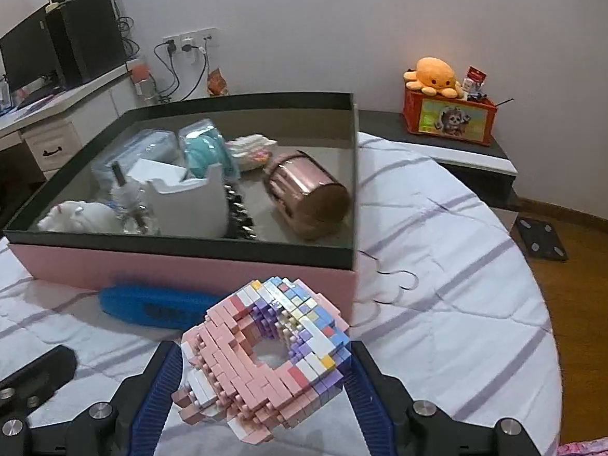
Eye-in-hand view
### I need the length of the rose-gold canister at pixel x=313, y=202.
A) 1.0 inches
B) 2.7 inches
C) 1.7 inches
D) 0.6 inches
B

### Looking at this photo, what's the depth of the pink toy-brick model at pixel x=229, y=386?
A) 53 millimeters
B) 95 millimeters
B

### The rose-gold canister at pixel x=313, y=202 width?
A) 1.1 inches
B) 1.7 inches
B

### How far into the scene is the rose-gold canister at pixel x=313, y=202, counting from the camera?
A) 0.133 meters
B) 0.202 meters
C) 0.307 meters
B

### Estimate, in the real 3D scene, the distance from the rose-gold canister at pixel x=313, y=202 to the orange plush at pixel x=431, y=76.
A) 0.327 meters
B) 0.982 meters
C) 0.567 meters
B

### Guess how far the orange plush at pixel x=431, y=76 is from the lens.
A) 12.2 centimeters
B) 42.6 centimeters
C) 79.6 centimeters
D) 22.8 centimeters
C

